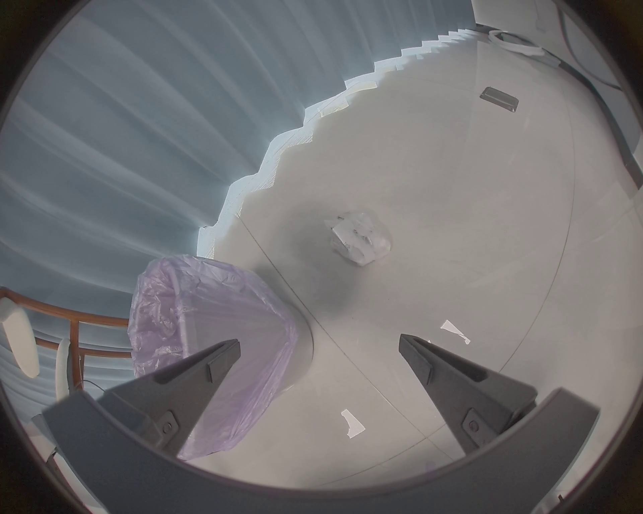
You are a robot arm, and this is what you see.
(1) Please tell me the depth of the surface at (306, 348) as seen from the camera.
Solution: 302 millimeters.
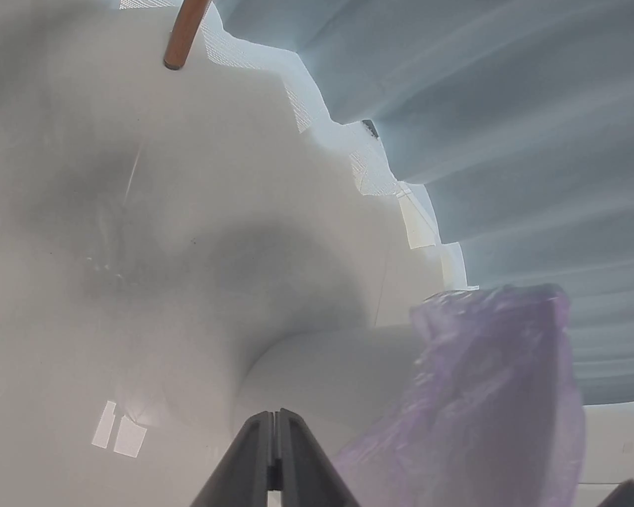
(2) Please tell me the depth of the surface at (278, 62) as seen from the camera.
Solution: 390 millimeters.
